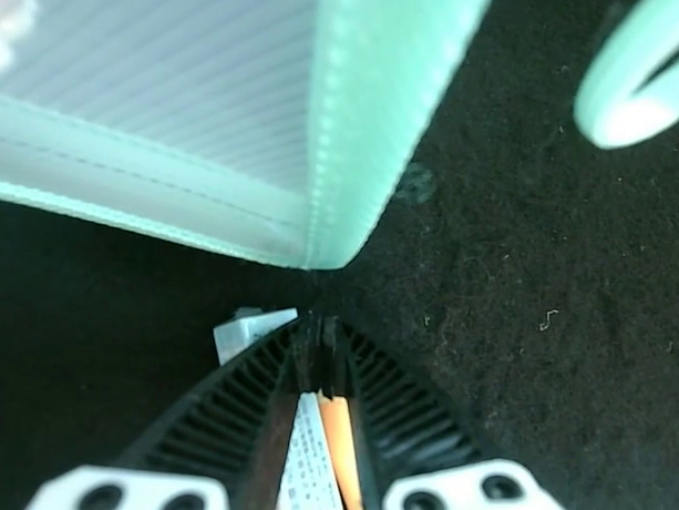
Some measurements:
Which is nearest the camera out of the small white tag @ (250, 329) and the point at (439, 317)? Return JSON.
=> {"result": "small white tag @ (250, 329)"}
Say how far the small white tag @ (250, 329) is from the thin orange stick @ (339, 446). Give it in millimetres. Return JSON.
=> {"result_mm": 38}
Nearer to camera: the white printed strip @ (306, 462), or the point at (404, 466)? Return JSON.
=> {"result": "point at (404, 466)"}
